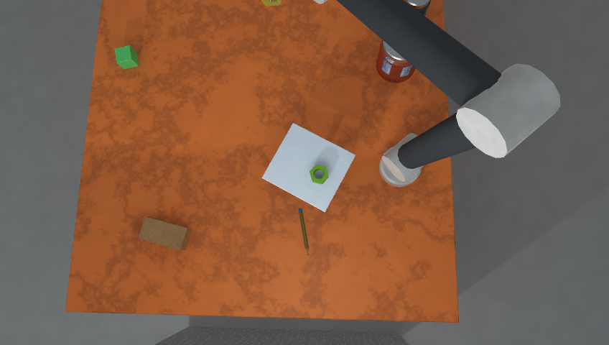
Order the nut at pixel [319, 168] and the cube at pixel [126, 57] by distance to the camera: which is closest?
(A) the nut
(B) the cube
A

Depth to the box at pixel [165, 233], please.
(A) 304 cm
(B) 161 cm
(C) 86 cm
C

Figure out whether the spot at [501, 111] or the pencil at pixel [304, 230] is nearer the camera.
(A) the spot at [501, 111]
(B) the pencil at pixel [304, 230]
A

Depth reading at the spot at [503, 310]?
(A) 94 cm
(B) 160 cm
B

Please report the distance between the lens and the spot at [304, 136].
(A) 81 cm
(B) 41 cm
A

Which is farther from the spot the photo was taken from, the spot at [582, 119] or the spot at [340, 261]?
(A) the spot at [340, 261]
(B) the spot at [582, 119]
B

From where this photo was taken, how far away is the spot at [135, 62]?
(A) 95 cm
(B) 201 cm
A

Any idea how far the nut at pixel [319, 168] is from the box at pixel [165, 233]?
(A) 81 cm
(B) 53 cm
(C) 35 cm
C

